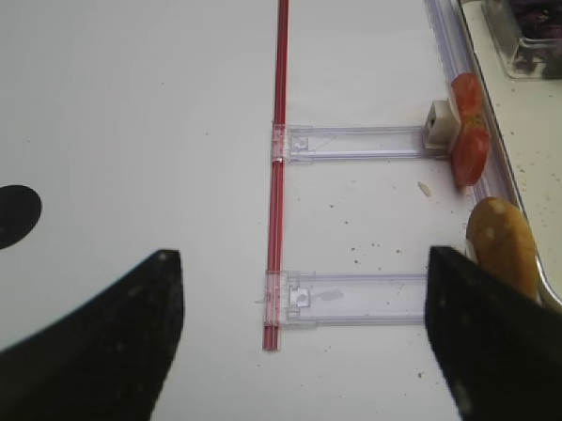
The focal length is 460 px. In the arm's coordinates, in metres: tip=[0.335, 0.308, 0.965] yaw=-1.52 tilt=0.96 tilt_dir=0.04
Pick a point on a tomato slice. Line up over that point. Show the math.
Tomato slice: at (473, 144)
Where the gripper would land: (299, 398)
Gap right in the image: about 0.132 m
Gap up in the image: about 0.165 m
Image right, in the arm's axes = (cos(yaw), sin(yaw)) = (cos(-1.52), sin(-1.52)) = (0.051, -0.999)
Image up, in the arm's axes = (-sin(yaw), cos(yaw)) = (0.999, 0.051)
Move = gap right * image right + gap up * image up = 0.132 * (0.051, -0.999) + 0.165 * (0.999, 0.051) = (0.172, -0.123) m
Target = tip + move = (0.335, 0.308) + (0.172, -0.123) = (0.507, 0.185) m
Distance to move = sqrt(0.172^2 + (-0.123)^2) = 0.211 m
Lined up to begin with (within 0.02 m)? 0.211 >= 0.02, so no
